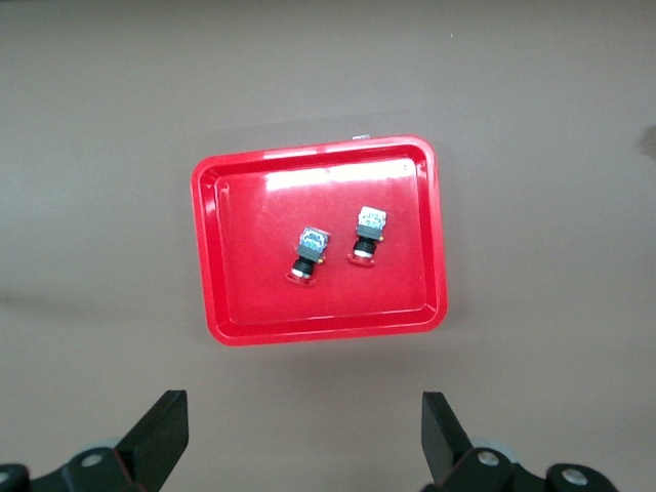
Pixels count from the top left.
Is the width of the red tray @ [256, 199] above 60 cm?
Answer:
No.
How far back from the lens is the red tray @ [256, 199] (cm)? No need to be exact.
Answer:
It's 57 cm away.
